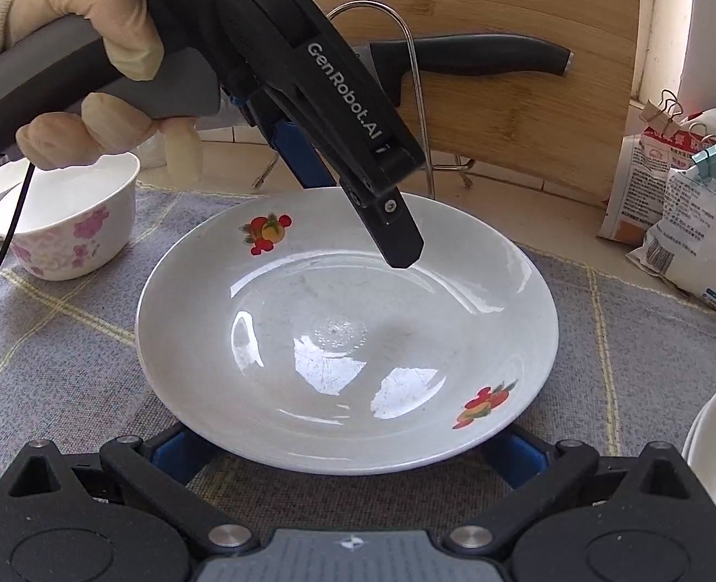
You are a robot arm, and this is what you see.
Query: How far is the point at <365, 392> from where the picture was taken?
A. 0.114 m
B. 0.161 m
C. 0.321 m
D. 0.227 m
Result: B
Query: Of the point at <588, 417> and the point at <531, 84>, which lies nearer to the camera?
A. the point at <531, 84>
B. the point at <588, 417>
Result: B
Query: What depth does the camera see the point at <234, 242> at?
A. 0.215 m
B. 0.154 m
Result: A
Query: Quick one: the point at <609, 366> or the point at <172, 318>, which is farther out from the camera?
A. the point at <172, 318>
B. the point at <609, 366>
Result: B
